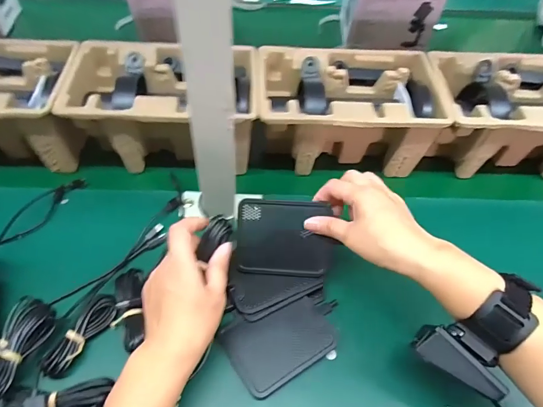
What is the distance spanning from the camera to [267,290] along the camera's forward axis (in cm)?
38.1

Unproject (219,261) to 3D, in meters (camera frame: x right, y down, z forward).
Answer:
(-0.048, 0.055, 0.336)

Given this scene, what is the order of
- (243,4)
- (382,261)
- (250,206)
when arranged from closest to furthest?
(382,261), (250,206), (243,4)

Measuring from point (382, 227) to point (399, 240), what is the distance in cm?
1.7

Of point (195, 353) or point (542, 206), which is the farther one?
point (542, 206)

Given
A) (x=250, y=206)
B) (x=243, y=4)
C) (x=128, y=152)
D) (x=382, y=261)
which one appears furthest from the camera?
(x=243, y=4)

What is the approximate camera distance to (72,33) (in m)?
0.88

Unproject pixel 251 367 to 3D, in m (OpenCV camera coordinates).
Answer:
(-0.020, 0.158, 0.341)

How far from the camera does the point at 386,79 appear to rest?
1.633ft

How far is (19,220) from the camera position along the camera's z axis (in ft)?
1.36

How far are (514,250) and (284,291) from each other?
0.47 meters

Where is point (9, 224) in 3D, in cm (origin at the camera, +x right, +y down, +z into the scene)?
(-30.1, 2.5, 41.1)

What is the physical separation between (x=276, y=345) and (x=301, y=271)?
0.08m

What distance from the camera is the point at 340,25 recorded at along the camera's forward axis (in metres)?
0.75

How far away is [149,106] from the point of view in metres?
0.43

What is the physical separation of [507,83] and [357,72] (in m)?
0.20

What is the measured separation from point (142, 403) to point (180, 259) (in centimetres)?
11.2

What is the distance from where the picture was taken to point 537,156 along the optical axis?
1.780 feet

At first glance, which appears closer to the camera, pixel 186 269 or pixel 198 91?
pixel 186 269

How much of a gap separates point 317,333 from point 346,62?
0.36 m

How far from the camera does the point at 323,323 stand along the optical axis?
0.37m

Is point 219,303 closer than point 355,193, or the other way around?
point 219,303

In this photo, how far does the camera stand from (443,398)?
0.34m
